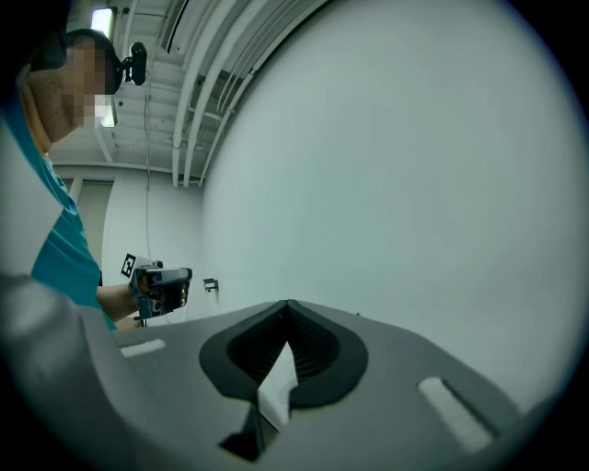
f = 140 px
**Question:** What's the distance to the spot at column 397, row 230 from the camera position (cm)?
**Answer:** About 19.0 cm

**Question:** How far does the spot at column 240, row 144 lie from the point of view of this shot (cm)?
**Answer:** About 75.0 cm

**Question:** In three-dimensional space, how far apart are the spot at column 410, row 165 and the spot at column 171, row 162 (cm)?
**Answer:** About 269.2 cm

**Question:** Which object has the greater depth, the spot at column 171, row 162 or the spot at column 410, row 165?
**Answer:** The spot at column 171, row 162

**Question:** Camera distance of the spot at column 165, row 259 (cm)?
**Answer:** About 152.1 cm

